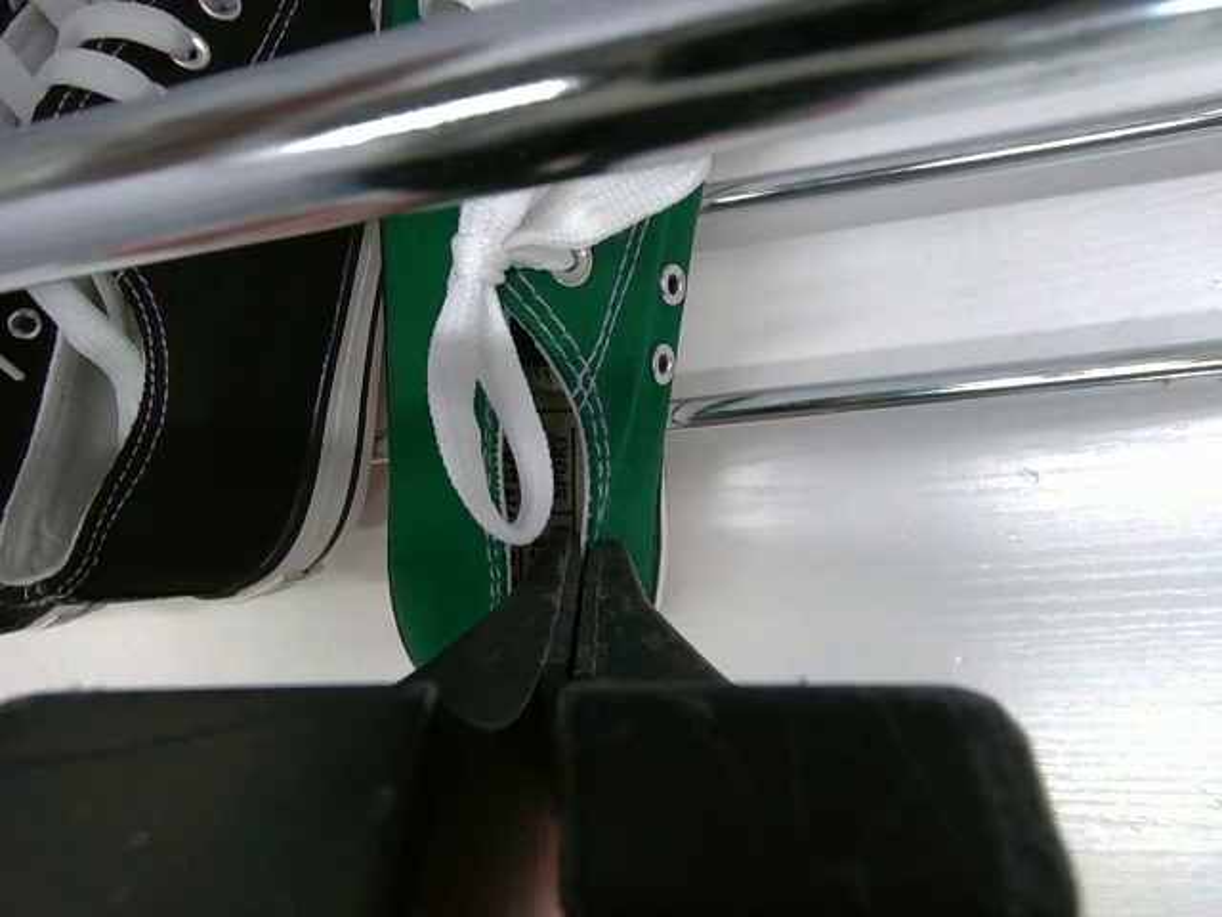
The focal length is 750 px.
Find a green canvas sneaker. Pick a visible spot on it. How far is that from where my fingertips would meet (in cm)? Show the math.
Where the fingertips would meet: pixel (586, 550), depth ≈ 14.9 cm
Green canvas sneaker: pixel (537, 300), depth ≈ 12.1 cm
Ahead = object depth - fingertip depth = 12.1 - 14.9 = -2.8 cm
Right of the fingertips ≈ -0.7 cm
Down from the fingertips ≈ -4.3 cm
Distance = sqrt(ahead^2 + right^2 + down^2) = sqrt((-2.8)^2 + (-0.7)^2 + (-4.3)^2) = 5.2 cm
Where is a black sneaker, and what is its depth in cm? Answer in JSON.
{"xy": [188, 419], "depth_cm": 16.9}
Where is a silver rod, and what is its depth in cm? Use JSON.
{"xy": [545, 90], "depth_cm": 4.7}
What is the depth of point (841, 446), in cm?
21.7
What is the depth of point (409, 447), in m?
0.157
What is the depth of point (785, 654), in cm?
21.7
